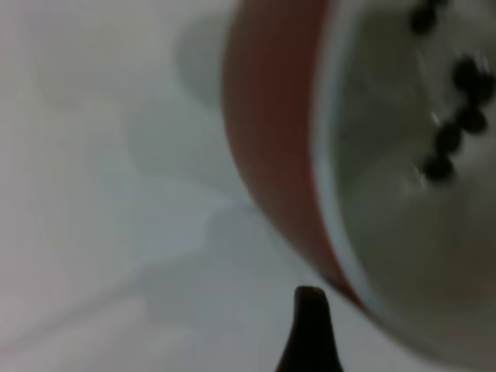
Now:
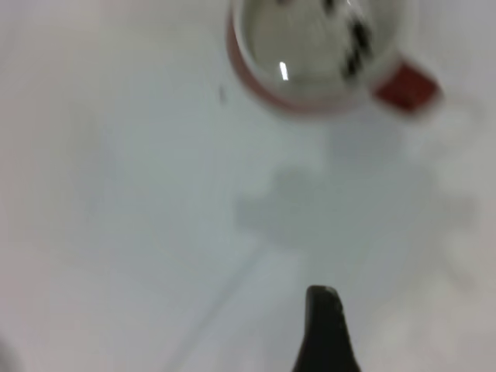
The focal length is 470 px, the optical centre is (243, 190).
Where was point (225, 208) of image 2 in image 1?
out of view
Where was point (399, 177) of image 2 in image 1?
out of view
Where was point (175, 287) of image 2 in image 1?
out of view
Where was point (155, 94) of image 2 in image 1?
out of view
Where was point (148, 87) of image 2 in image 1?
out of view
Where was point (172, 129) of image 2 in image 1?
out of view
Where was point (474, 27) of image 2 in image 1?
out of view
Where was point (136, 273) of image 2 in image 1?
out of view
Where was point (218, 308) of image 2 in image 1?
out of view
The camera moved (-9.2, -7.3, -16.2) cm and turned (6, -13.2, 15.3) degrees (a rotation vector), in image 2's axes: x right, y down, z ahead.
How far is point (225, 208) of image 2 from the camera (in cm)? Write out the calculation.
Same point in image 1: out of view, so can't triangulate
Depth ~ 31.1 cm
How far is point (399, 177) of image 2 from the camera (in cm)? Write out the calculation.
Same point in image 1: out of view, so can't triangulate
Depth ~ 30.0 cm
